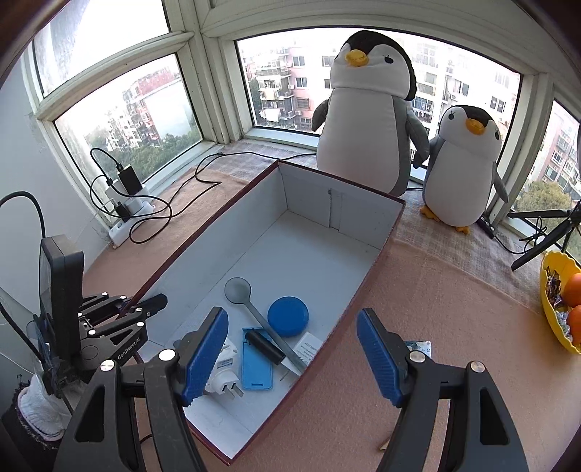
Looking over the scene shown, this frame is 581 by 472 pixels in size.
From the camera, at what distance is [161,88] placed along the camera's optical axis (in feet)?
1.288

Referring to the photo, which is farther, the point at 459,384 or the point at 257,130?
the point at 257,130

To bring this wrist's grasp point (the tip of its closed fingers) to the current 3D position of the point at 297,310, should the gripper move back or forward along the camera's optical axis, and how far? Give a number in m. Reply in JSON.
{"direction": "forward", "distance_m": 0.131}

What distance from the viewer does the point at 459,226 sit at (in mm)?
311

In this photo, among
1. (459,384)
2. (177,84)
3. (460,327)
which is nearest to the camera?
(459,384)

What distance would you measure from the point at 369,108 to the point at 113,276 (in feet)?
1.800

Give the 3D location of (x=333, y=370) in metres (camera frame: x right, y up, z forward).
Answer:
(0.048, -0.135, 0.229)

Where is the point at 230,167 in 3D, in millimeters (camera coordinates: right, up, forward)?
(-150, 205, 505)

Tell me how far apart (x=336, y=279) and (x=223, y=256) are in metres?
0.158

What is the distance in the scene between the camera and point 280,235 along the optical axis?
13.94 inches

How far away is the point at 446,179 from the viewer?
0.278 meters

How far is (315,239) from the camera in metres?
0.342

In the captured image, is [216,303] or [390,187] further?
[390,187]

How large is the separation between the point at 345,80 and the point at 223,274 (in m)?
0.348

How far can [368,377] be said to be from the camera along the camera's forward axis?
0.217 m

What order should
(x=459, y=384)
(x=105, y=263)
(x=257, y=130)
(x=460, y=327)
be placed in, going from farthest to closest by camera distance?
(x=257, y=130), (x=105, y=263), (x=460, y=327), (x=459, y=384)

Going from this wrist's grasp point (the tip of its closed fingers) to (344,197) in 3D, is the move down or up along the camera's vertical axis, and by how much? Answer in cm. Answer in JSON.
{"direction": "up", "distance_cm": 10.9}

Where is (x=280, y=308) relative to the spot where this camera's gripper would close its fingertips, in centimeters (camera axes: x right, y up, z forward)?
(-1.4, -3.1, 13.6)

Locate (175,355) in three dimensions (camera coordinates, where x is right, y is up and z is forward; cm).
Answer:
(-4.4, -3.9, 7.0)

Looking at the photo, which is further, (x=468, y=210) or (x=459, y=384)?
(x=468, y=210)

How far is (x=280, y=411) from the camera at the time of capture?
14.0cm

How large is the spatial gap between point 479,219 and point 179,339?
0.555 meters

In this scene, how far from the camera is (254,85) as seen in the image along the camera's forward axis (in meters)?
0.479

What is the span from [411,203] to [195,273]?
1.256 feet

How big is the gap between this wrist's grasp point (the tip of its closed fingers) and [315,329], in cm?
14.5

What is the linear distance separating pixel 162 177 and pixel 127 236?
192mm

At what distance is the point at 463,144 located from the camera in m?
0.225
